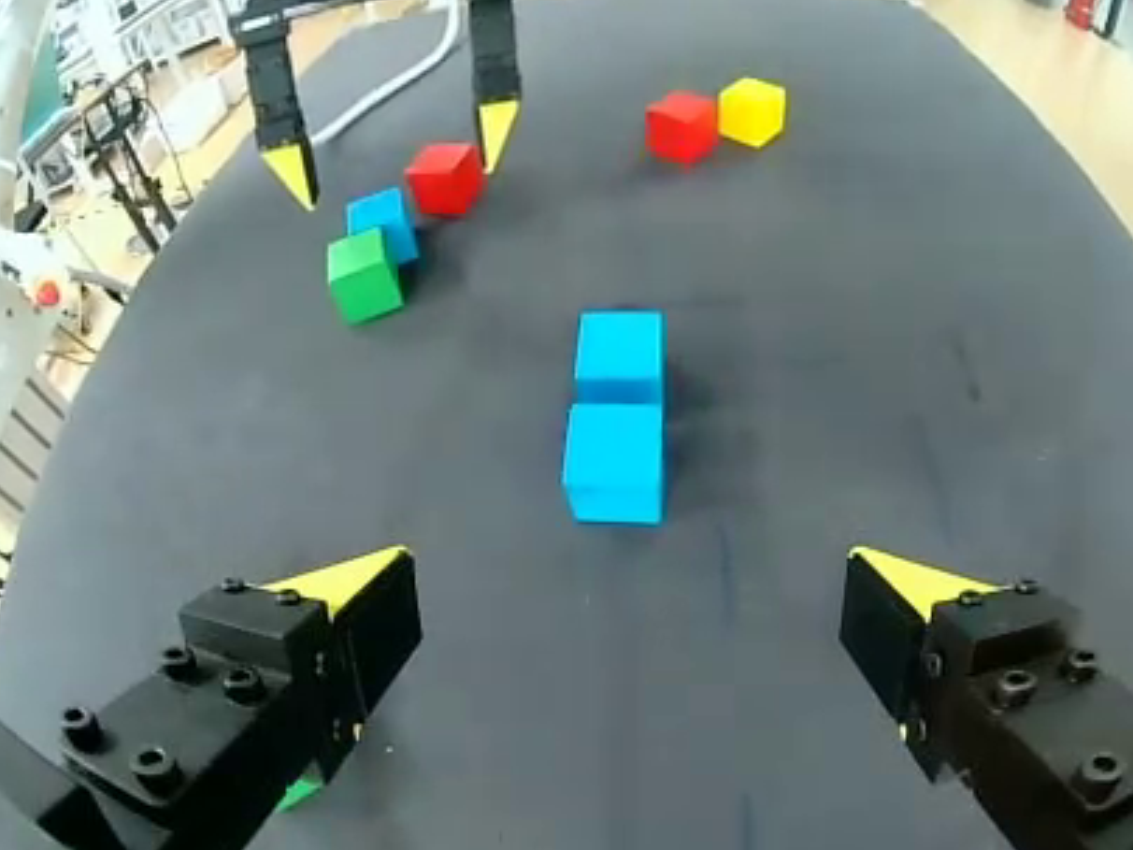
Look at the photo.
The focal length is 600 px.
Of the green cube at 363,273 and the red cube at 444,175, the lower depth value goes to the green cube.
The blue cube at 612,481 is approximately 3.0 centimetres in width.
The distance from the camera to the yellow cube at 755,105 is 32.7 centimetres.
